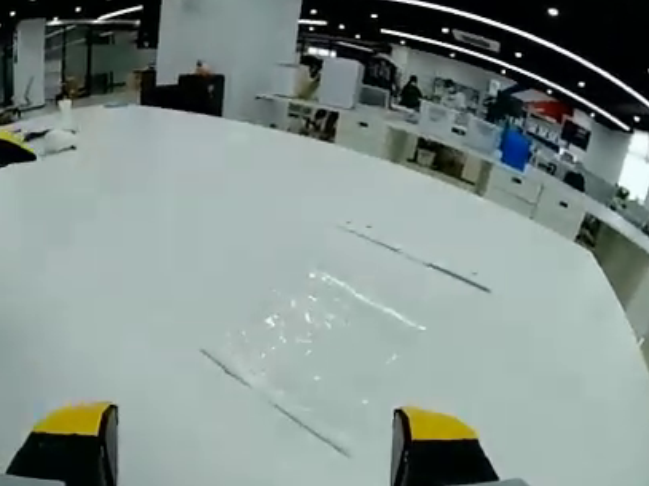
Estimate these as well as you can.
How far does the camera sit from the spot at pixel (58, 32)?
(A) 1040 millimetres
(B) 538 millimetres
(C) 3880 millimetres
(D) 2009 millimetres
C
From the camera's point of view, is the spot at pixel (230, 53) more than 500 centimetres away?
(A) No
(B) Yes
A
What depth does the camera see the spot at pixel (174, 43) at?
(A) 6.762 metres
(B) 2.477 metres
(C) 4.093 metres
B
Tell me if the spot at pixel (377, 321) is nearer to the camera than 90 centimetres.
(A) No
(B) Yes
B
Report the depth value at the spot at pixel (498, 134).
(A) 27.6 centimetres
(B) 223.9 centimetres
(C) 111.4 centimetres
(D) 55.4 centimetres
B
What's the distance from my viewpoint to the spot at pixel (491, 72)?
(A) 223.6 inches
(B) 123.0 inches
A
